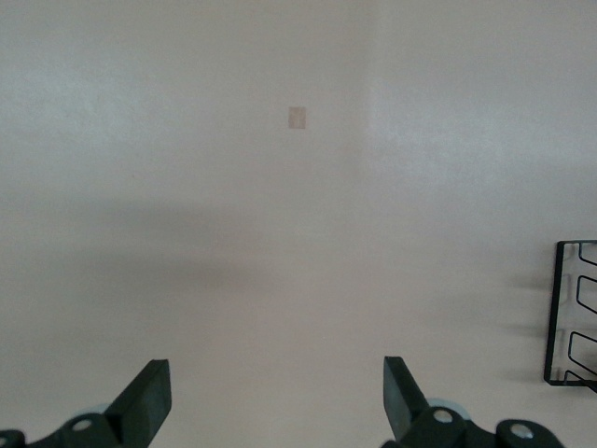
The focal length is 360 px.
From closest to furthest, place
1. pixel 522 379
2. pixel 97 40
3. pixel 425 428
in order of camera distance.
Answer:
pixel 425 428, pixel 97 40, pixel 522 379

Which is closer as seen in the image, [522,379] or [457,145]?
[457,145]

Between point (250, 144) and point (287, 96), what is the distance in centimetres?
8.4

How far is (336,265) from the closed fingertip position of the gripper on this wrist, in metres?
0.38

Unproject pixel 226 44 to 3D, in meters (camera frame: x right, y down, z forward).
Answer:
(-0.104, -0.253, 0.495)

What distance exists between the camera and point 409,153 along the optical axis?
514 mm

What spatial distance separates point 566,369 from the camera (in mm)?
560

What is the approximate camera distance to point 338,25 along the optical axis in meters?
0.49

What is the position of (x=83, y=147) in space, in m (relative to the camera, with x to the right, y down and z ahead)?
(-0.315, -0.117, 0.518)

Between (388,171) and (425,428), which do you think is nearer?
(425,428)

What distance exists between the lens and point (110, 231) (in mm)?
536

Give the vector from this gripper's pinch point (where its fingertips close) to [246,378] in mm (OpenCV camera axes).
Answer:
(-76, 175, 405)

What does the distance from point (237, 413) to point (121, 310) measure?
0.25 metres

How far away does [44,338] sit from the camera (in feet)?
1.85

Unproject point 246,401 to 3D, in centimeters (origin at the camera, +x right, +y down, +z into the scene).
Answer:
(-8.7, 27.8, 57.5)

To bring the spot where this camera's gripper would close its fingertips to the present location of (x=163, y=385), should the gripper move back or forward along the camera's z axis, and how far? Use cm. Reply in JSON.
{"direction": "back", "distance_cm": 1.9}

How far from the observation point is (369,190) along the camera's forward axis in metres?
0.52

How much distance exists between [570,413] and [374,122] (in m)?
0.55

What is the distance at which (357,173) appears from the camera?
0.52 meters

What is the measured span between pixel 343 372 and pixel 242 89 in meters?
0.45

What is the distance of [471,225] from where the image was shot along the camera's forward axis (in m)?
0.53

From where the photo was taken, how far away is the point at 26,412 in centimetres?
58.1

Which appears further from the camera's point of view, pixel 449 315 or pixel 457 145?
pixel 449 315

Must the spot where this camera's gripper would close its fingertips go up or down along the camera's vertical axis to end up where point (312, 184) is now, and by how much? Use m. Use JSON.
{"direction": "up", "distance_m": 0.125}

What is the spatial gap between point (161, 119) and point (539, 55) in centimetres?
53.2

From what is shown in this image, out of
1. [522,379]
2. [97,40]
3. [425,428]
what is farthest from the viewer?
[522,379]

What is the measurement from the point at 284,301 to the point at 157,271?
0.20 metres
